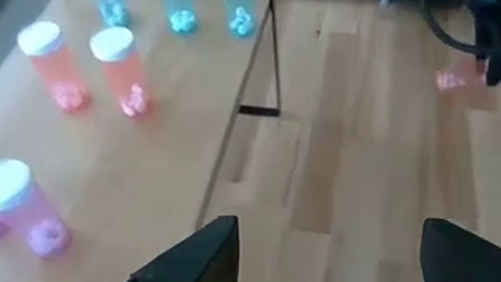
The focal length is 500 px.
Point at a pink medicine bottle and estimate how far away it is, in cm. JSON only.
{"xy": [39, 37], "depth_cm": 31.6}
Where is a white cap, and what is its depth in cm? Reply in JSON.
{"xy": [5, 182], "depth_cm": 24.4}
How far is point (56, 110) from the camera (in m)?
0.358
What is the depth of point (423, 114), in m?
0.537
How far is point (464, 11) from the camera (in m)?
0.645
